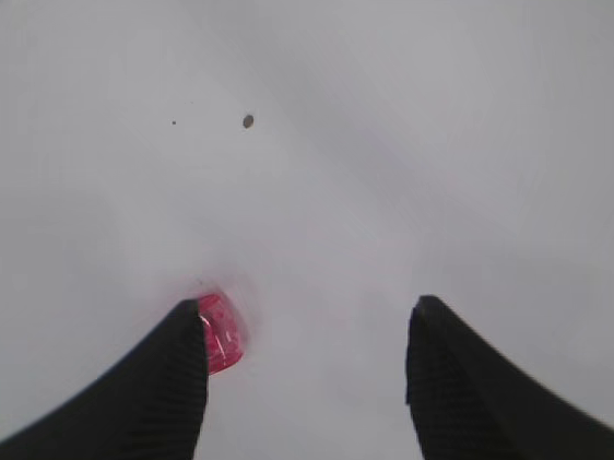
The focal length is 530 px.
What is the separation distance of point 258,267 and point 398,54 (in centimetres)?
13.1

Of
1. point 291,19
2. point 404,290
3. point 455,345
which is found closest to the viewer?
point 455,345

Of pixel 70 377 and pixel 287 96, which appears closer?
pixel 287 96

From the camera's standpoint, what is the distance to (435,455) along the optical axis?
10.3 cm

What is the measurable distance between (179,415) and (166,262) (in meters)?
0.193

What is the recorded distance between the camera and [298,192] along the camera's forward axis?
0.913ft

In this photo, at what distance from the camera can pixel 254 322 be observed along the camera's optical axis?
0.955 feet

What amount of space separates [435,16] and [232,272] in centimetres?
16.7

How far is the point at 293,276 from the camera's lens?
28.7 cm

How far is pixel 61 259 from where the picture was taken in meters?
0.283

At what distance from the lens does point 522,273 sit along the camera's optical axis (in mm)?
287

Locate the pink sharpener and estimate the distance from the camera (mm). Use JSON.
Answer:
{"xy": [221, 334], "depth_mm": 278}

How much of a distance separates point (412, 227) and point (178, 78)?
14.3 cm

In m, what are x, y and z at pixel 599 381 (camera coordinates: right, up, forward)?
(0.159, -0.082, 0.298)

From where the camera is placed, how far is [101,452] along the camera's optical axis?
6.7 cm

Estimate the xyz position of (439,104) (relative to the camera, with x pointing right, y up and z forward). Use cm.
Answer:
(6.8, 6.4, 27.1)

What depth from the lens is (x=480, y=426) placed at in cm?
7.9

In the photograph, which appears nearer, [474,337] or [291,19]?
[474,337]
